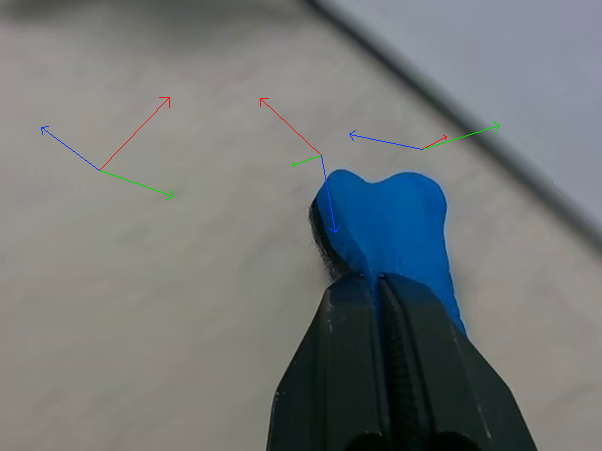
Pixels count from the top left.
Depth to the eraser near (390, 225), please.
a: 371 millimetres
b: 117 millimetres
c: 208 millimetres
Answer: b
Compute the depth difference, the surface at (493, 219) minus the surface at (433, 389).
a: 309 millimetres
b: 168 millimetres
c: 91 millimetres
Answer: c
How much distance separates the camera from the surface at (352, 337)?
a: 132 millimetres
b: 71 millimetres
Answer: b
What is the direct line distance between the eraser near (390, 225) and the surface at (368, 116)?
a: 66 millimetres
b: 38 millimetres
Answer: a
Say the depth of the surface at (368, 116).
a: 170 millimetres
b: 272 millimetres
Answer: a
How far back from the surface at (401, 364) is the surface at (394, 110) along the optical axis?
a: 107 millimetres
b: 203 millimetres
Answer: a
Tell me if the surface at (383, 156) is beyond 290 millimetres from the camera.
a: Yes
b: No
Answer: b
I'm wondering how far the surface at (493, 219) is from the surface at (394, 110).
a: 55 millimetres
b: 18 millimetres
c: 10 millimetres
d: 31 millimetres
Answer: a
